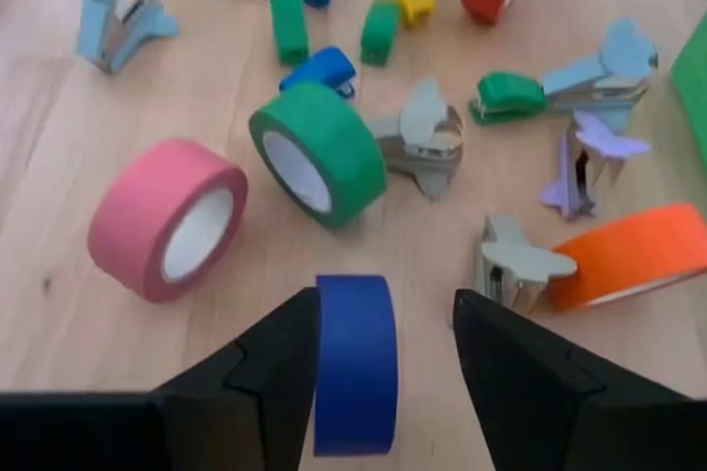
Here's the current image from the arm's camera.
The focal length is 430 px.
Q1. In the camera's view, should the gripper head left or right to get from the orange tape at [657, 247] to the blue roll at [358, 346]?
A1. left

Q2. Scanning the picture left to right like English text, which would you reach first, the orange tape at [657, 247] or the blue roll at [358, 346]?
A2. the blue roll

